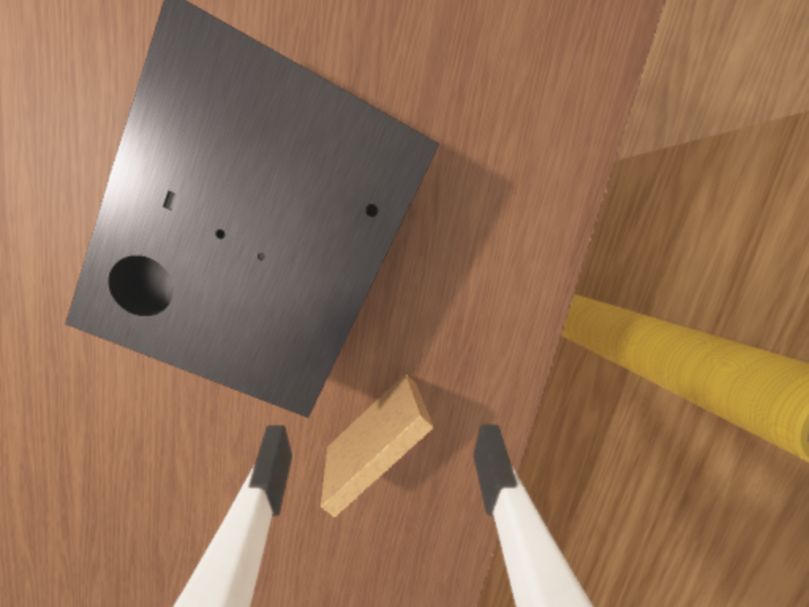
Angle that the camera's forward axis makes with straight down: 14 degrees
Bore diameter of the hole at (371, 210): 7 mm
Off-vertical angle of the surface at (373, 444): 1 degree
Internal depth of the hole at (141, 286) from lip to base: 25 mm
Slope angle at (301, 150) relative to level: 0 degrees
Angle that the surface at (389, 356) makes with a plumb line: 90 degrees
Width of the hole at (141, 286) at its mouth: 35 mm
